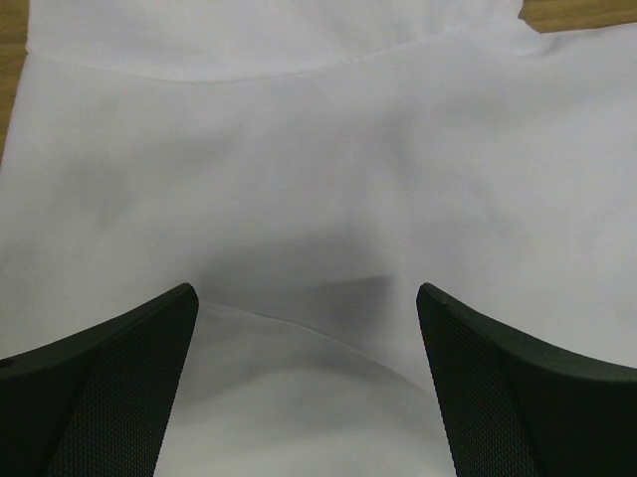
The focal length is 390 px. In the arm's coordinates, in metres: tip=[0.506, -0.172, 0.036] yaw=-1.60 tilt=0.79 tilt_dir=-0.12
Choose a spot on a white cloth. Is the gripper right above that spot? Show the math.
White cloth: pixel (302, 159)
Spot straight below the gripper: (303, 286)
Error right in the image ≈ 0.000 m
Error up in the image ≈ 0.051 m
Image right, in the arm's axes = (cos(yaw), sin(yaw)) = (cos(-1.60), sin(-1.60)) = (-0.029, -1.000)
Image up, in the arm's axes = (-sin(yaw), cos(yaw)) = (1.000, -0.029)
Move = error right · image right + error up · image up = 0.000 · (-0.029, -1.000) + 0.051 · (1.000, -0.029) = (0.051, -0.001) m
New position = tip + move = (0.506, -0.172) + (0.051, -0.001) = (0.557, -0.173) m
Distance to move = √(0.051² + (-0.001)²) = 0.051 m
Lined up (within 0.02 m)? 0.051 ≥ 0.02, so no
